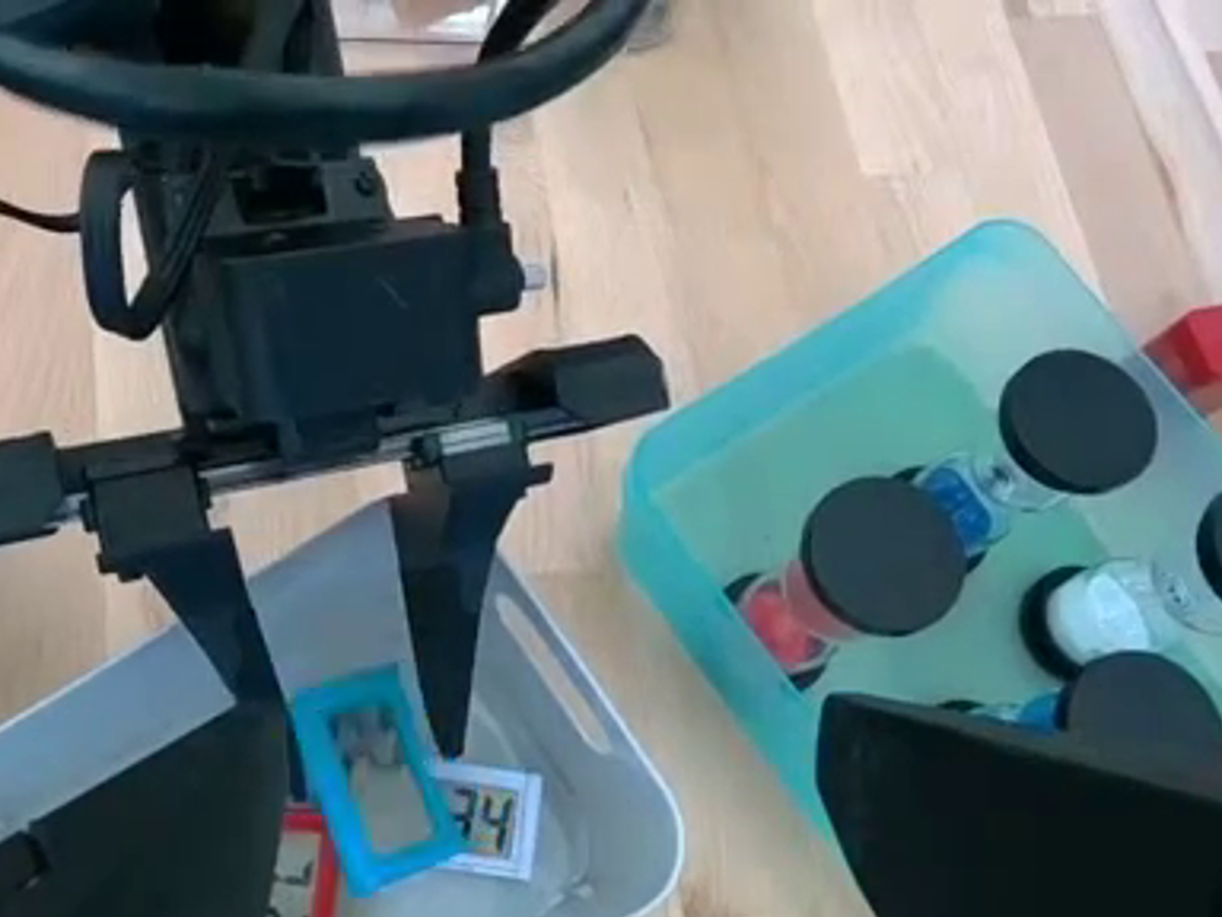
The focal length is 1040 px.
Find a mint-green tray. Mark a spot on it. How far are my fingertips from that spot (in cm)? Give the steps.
Where the fingertips would meet: at (570, 746), depth ≈ 10.9 cm
Mint-green tray: at (867, 399), depth ≈ 41.9 cm
Ahead = object depth - fingertip depth = 41.9 - 10.9 = 31.0 cm
Right of the fingertips ≈ 15.1 cm
Down from the fingertips ≈ -8.7 cm
Distance = sqrt(ahead^2 + right^2 + down^2) = sqrt(31.0^2 + 15.1^2 + (-8.7)^2) = 35.6 cm
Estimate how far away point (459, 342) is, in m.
0.20
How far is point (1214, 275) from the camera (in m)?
0.45
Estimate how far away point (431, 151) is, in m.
0.44
